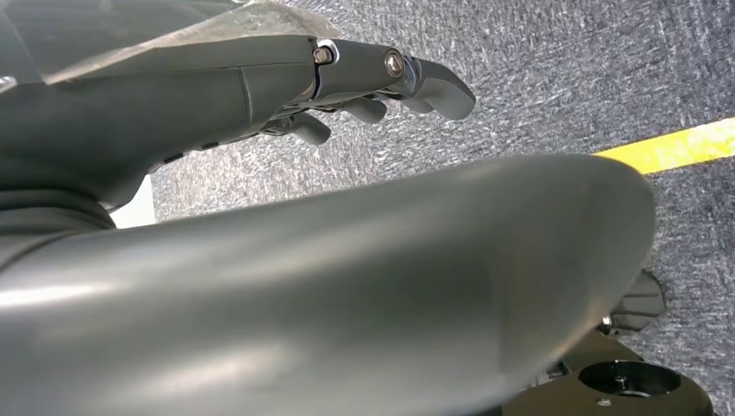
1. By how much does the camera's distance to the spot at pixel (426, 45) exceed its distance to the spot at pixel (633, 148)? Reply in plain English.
Around 0.163 meters, I think.
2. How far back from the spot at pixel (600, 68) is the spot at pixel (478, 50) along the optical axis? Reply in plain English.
Roughly 0.093 meters.
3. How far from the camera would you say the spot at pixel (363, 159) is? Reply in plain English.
I'd say 0.746 meters.
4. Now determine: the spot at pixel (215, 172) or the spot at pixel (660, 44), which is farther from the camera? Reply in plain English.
The spot at pixel (215, 172) sits farther back.
